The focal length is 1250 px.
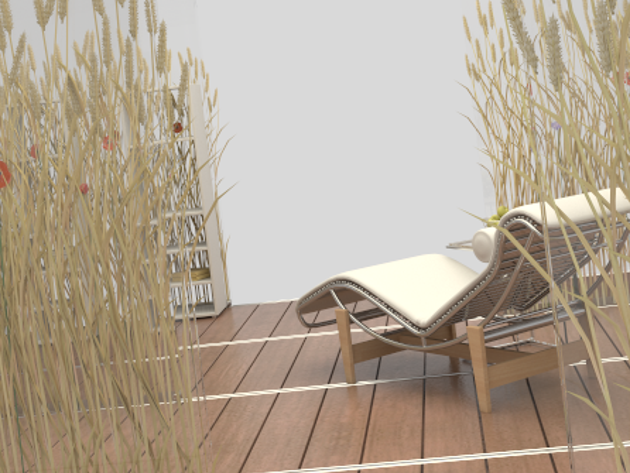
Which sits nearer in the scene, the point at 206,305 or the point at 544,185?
the point at 544,185

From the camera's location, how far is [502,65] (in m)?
6.67

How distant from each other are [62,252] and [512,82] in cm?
400

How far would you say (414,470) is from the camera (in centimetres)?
436

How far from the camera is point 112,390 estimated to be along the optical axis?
3183 millimetres

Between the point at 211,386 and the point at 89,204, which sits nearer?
the point at 89,204

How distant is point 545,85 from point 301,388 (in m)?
4.12

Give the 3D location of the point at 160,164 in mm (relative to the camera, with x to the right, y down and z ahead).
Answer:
(-384, -179, 3100)

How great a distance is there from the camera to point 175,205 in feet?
10.4

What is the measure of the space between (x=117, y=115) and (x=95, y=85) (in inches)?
3.7

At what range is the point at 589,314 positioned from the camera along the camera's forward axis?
1.80 m

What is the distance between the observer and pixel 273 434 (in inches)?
199

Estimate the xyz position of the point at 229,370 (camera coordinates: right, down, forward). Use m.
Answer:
(-0.43, 0.67, 6.33)

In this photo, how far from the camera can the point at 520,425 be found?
475cm

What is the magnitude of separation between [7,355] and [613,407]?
6.02 feet

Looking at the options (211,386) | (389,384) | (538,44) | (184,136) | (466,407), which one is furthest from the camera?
(184,136)

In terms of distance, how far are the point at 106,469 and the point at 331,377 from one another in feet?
9.32

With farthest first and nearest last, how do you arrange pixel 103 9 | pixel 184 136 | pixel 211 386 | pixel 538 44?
1. pixel 184 136
2. pixel 211 386
3. pixel 103 9
4. pixel 538 44

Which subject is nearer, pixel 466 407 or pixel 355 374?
pixel 466 407

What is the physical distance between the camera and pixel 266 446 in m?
4.88

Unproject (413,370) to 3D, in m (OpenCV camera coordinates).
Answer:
(0.45, 0.61, 5.85)

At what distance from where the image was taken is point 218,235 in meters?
8.19

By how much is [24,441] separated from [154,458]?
336 millimetres
